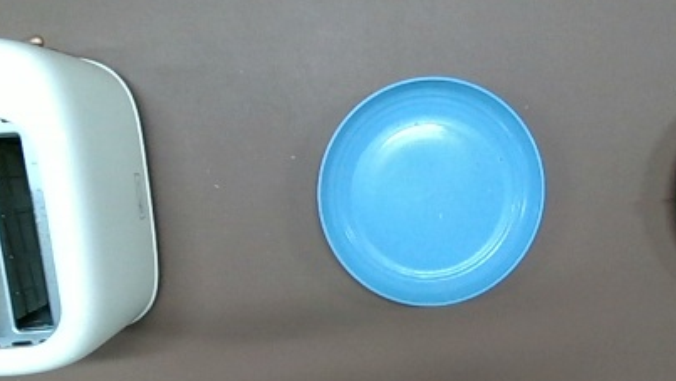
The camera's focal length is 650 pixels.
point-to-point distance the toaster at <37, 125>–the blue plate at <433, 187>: 32.0 cm
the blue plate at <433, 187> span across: 19.9 cm
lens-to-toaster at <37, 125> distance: 41.1 cm
